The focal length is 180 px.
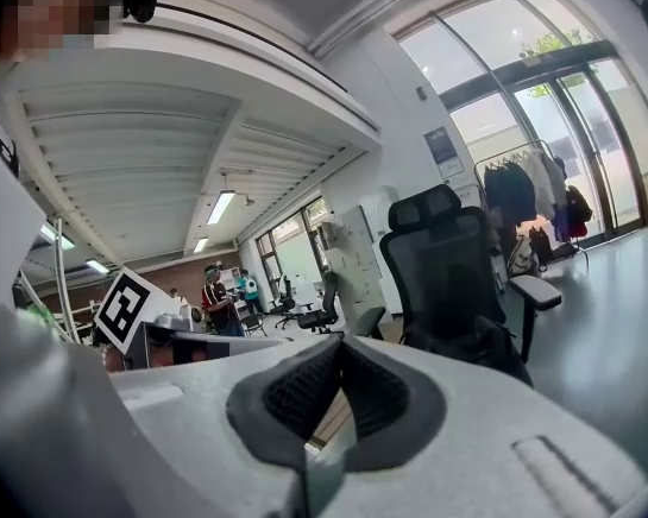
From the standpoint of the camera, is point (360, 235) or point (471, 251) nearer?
point (471, 251)

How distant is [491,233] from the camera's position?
5.200ft

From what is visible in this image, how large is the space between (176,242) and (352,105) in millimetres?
5297

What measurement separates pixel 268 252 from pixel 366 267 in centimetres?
333.1

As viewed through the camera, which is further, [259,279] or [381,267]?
[259,279]

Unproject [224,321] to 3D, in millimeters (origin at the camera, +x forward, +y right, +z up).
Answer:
(2114, -1269, -800)

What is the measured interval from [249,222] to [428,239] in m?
5.110

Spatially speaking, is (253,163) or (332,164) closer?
(253,163)

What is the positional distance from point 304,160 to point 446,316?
2.941 m

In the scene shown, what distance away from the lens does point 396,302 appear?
225.9 centimetres

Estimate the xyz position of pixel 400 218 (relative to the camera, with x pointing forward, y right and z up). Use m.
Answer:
(0.847, 0.383, 0.206)

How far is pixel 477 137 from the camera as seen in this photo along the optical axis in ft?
5.405

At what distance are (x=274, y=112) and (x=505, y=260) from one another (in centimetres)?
297.0

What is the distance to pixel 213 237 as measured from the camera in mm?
4901

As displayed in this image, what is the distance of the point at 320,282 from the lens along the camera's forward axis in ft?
13.776

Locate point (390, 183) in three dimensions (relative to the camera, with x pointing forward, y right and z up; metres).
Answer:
(2.405, 0.972, 1.108)

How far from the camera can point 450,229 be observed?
0.715 meters

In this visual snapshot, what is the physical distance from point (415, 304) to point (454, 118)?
9.206ft

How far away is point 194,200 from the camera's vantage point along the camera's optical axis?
268.2 cm

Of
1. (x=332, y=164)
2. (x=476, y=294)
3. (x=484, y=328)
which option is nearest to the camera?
(x=484, y=328)

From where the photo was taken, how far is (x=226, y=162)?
2.120 meters

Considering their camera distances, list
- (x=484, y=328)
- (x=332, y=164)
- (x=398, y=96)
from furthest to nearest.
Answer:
(x=332, y=164)
(x=398, y=96)
(x=484, y=328)

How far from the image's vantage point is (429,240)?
0.782 m
